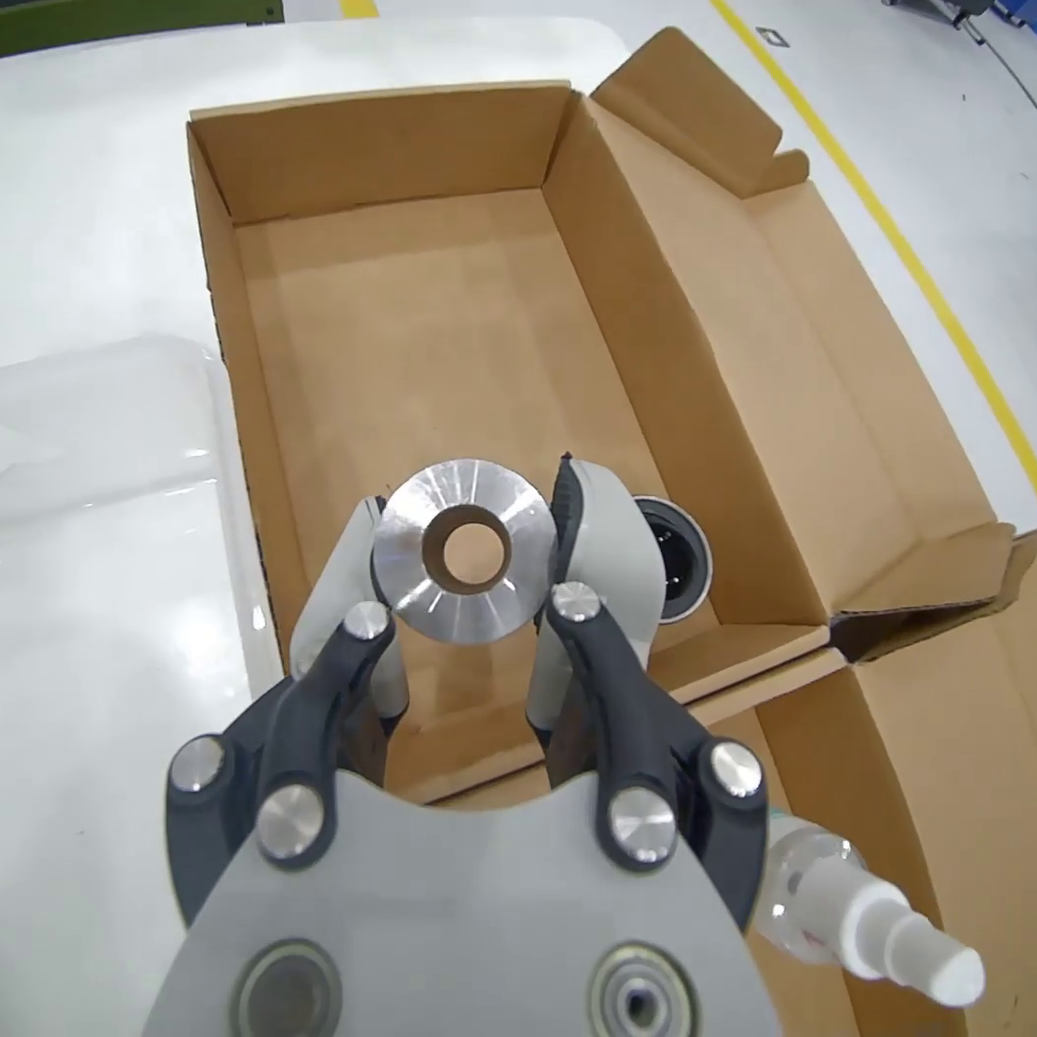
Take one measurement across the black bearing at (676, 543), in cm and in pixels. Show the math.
Physical size ≈ 4.5 cm
Endpoints: (668, 501), (691, 612)
Size in pixels = sqrt((691 - 668)^2 + (612 - 501)^2) = 113 px
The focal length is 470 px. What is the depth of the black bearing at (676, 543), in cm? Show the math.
Depth = focal length * physical size / size in pixels = 470 * 4.5 / 113 = 18.7 cm
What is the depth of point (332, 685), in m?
0.077
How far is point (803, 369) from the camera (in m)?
0.285
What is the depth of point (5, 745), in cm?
19.5
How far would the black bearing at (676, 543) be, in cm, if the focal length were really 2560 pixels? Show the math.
Depth = focal length * physical size / size in pixels = 2560 * 4.5 / 113 = 101.9 cm
